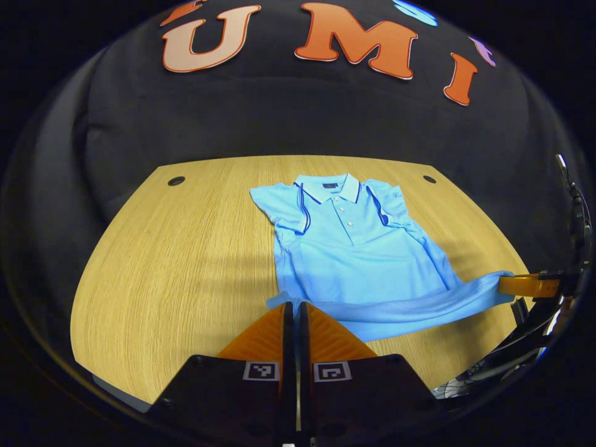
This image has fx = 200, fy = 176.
Query: Please report the distance between the lens and the spot at pixel (383,140). Reply in plain English.
Result: Estimated at 60.7 cm.
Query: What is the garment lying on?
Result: The garment is lying on a wooden table.
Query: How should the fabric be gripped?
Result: Gently, by its edge.
Query: What is the range offset of the collar at pixel (331,186) behind the pale wood-grain table at pixel (172,261)? Reply in plain English.
Result: By about 20.3 cm.
Query: depth from camera for the light blue polo shirt at pixel (356,249)
Reply in plain English.
Result: 33.8 cm.
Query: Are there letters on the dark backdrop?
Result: Yes, there are colourful letters on it.
